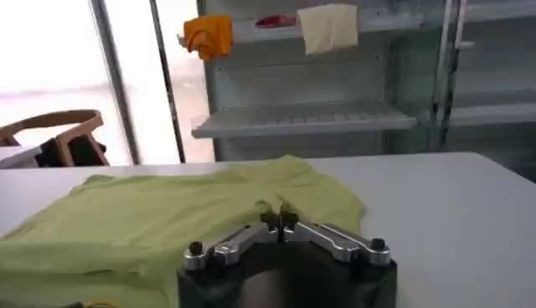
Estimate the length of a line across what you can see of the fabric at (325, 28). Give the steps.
Actual span ≈ 19.1 cm
Edges: (303, 32), (356, 23)
Span in pixels = sqrt((356 - 303)^2 + (32 - 23)^2) = 54 px
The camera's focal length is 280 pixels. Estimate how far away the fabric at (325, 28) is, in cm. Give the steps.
Distance from the camera = focal length * actual span / span in pixels = 280 * 19.1 / 54 = 99.0 cm
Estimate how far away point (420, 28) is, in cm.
100.1
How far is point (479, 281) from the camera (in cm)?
26.3
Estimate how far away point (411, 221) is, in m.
0.362
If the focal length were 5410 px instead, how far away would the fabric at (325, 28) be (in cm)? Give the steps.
Distance from the camera = focal length * actual span / span in pixels = 5410 * 19.1 / 54 = 1913.5 cm
